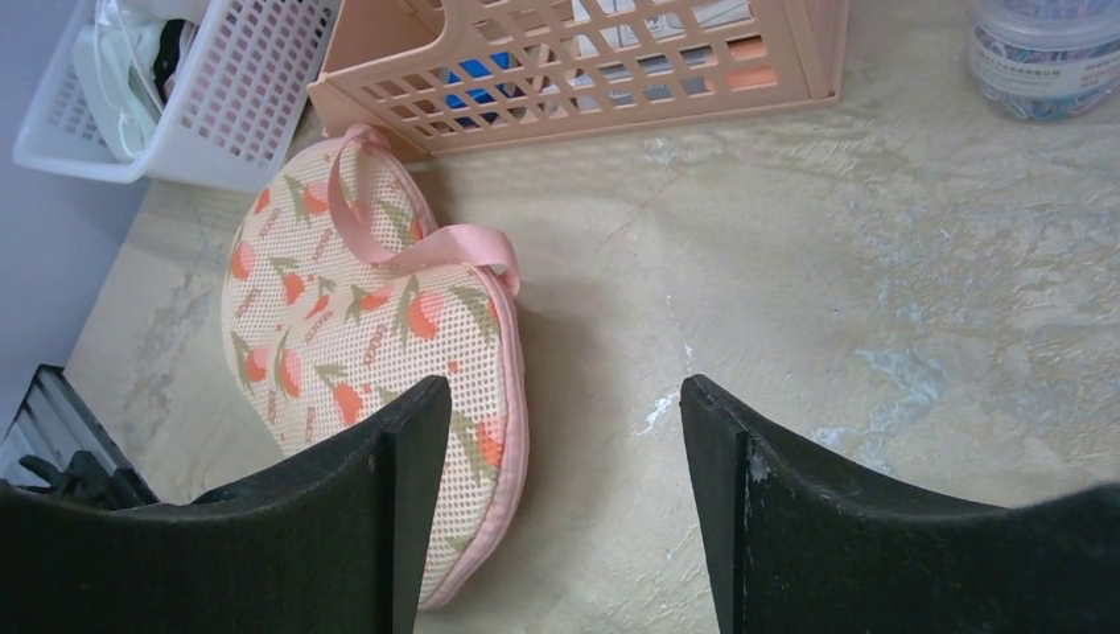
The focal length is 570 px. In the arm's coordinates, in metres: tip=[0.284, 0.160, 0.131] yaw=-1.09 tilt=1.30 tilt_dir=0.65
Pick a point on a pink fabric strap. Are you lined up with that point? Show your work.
Pink fabric strap: pixel (472, 245)
Going straight down, the gripper lands at: (712, 442)
Error right in the picture ≈ -0.086 m
Error up in the picture ≈ 0.091 m
Picture right, in the arm's axes = (cos(yaw), sin(yaw)) = (cos(-1.09), sin(-1.09)) = (0.462, -0.887)
Picture up, in the arm's axes = (-sin(yaw), cos(yaw)) = (0.887, 0.462)
Move = error right · picture right + error up · picture up = -0.086 · (0.462, -0.887) + 0.091 · (0.887, 0.462) = (0.041, 0.118) m
Target = tip + move = (0.284, 0.160) + (0.041, 0.118) = (0.325, 0.278) m
Distance to move = √(0.041² + 0.118²) = 0.125 m
Lined up (within 0.02 m)? 0.125 ≥ 0.02, so no
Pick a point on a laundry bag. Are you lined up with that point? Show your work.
Laundry bag: pixel (367, 296)
Going straight down, the gripper lands at: (712, 442)
Error right in the picture ≈ -0.164 m
Error up in the picture ≈ 0.086 m
Picture right, in the arm's axes = (cos(yaw), sin(yaw)) = (cos(-1.09), sin(-1.09)) = (0.462, -0.887)
Picture up, in the arm's axes = (-sin(yaw), cos(yaw)) = (0.887, 0.462)
Move = error right · picture right + error up · picture up = -0.164 · (0.462, -0.887) + 0.086 · (0.887, 0.462) = (0.001, 0.185) m
Target = tip + move = (0.284, 0.160) + (0.001, 0.185) = (0.285, 0.345) m
Distance to move = √(0.001² + 0.185²) = 0.185 m
Lined up (within 0.02 m)? 0.185 ≥ 0.02, so no
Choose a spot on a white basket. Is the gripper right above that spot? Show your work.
White basket: pixel (250, 69)
Going straight down, the gripper lands at: (712, 442)
Error right in the picture ≈ -0.305 m
Error up in the picture ≈ 0.297 m
Picture right, in the arm's axes = (cos(yaw), sin(yaw)) = (cos(-1.09), sin(-1.09)) = (0.462, -0.887)
Picture up, in the arm's axes = (-sin(yaw), cos(yaw)) = (0.887, 0.462)
Move = error right · picture right + error up · picture up = -0.305 · (0.462, -0.887) + 0.297 · (0.887, 0.462) = (0.123, 0.408) m
Target = tip + move = (0.284, 0.160) + (0.123, 0.408) = (0.407, 0.568) m
Distance to move = √(0.123² + 0.408²) = 0.426 m
Lined up (within 0.02 m)? 0.426 ≥ 0.02, so no
